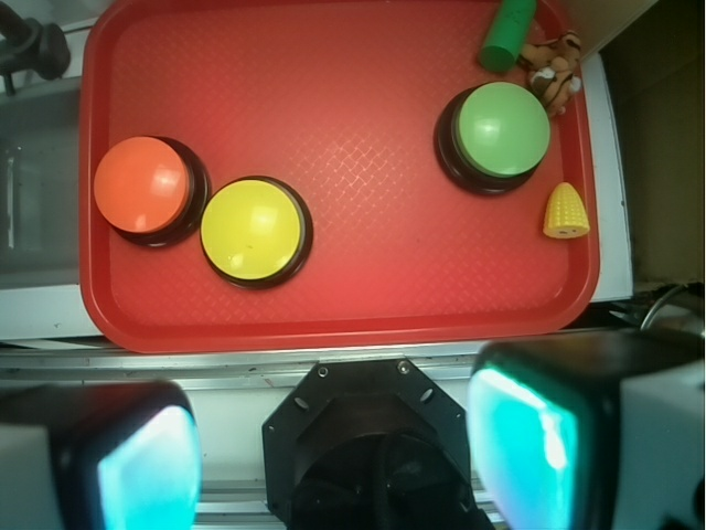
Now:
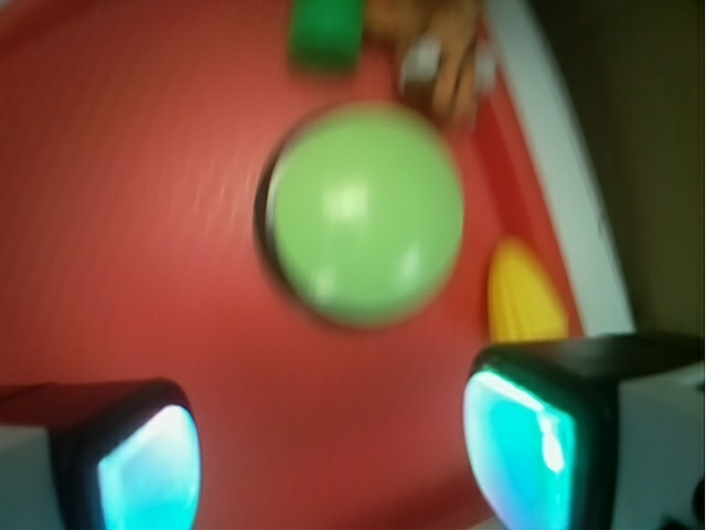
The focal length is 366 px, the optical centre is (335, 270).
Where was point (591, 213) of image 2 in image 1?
[618, 194]
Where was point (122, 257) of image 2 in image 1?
[363, 125]
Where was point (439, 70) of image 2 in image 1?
[552, 80]
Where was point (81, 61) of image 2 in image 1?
[371, 27]
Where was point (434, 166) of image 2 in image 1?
[539, 118]
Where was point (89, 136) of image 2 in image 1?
[366, 63]
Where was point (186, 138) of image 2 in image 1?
[413, 80]
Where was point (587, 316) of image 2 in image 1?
[602, 252]
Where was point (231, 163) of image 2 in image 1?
[431, 99]
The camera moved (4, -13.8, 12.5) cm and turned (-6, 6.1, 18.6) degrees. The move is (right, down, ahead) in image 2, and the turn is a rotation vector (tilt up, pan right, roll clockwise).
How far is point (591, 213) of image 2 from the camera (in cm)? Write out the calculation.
Same point in image 1: (618, 194)
Lens distortion: too large to triangulate
Depth ≈ 18.3 cm
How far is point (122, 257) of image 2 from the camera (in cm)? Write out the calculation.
Same point in image 1: (363, 125)
Lens distortion: small
With the camera's turn undone = (363, 125) rotated by (6, -6.1, -18.6) degrees = (268, 83)
Shift in y = 83 - 257 = -174 px
Pixels from centre = 83 - 270 = -187 px
Depth = (focal length × move down - pixels from centre × move ahead) / shift = (366 × (-13.8) - (-187) × 12.5) / (-174) = (-5050.8 - (-2337.5)) / (-174) = -2713.3 / (-174) = 15.6 cm
